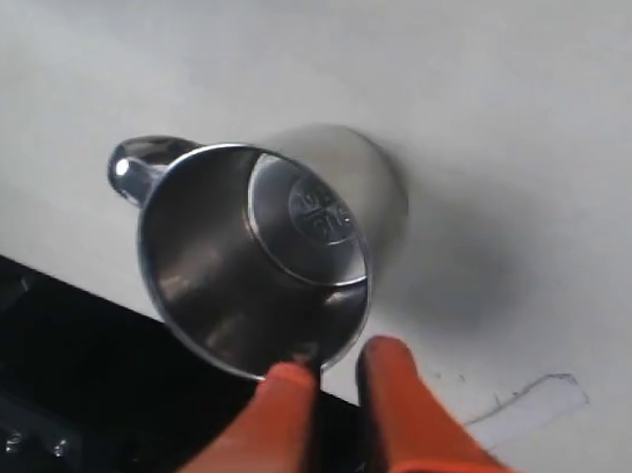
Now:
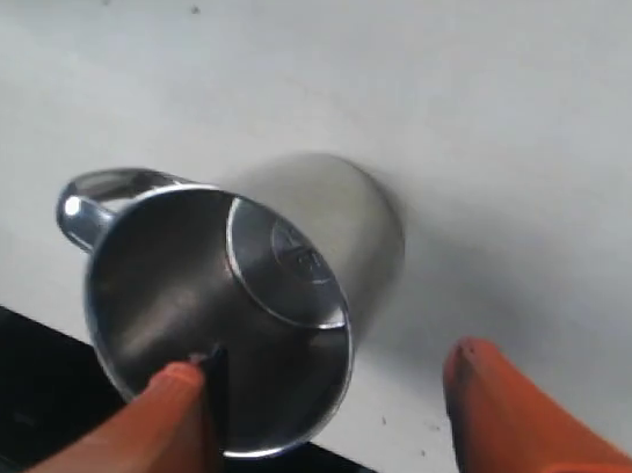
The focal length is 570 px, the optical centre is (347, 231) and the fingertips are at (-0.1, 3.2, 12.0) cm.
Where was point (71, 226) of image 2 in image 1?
[121, 184]
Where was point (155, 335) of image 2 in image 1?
[192, 284]
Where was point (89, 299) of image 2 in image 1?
[140, 249]
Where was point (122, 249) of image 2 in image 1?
[167, 203]
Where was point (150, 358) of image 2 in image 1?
[189, 303]
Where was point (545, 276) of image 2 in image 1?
[533, 236]
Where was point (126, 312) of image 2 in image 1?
[169, 261]
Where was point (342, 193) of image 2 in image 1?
[356, 159]
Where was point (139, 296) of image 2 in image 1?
[180, 248]
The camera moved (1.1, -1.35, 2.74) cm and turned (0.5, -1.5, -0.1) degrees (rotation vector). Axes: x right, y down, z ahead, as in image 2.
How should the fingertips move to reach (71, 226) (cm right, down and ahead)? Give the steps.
Match in image 1: (121, 184)
Lens distortion: small
With the camera's turn undone = (121, 184) rotated by (-0.5, 1.5, 0.1) degrees = (138, 189)
Shift in x = 138 - 71 = 67 px
Pixels from centre = 138 - 347 = -209 px
Depth = (focal length × move right - pixels from centre × move ahead) / shift = (570 × 1.1 - (-209) × 2.74) / 67 = (627 - (-572.66)) / 67 = 1199.66 / 67 = 17.9 cm
Right of the camera = (x - centre x) × depth / focal length = (71 - 347) × 17.9 / 570 = -8.7 cm
Down from the camera = (y - centre y) × depth / focal length = (226 - 231) × 17.9 / 570 = -0.2 cm
Offset = (right, down, depth) - fingertips = (-8.7, -0.2, 17.9) - (-0.1, 3.2, 12.0) = (-8.6, -3.4, 5.9) cm
Between the fingers? no
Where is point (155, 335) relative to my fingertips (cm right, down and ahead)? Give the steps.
Match in image 1: (192, 284)
Lens distortion: small
With the camera's turn undone = (192, 284) rotated by (-0.5, 1.5, 0.1) degrees = (208, 288)
Shift in x = 208 - 155 = 53 px
Pixels from centre = 208 - 347 = -139 px
Depth = (focal length × move right - pixels from centre × move ahead) / shift = (570 × 1.1 - (-139) × 2.74) / 53 = (627 - (-380.86)) / 53 = 1007.86 / 53 = 19.0 cm
Right of the camera = (x - centre x) × depth / focal length = (155 - 347) × 19.0 / 570 = -6.4 cm
Down from the camera = (y - centre y) × depth / focal length = (335 - 231) × 19.0 / 570 = 3.5 cm
Offset = (right, down, depth) - fingertips = (-6.4, 3.5, 19.0) - (-0.1, 3.2, 12.0) = (-6.3, 0.3, 7.0) cm
Between the fingers? no
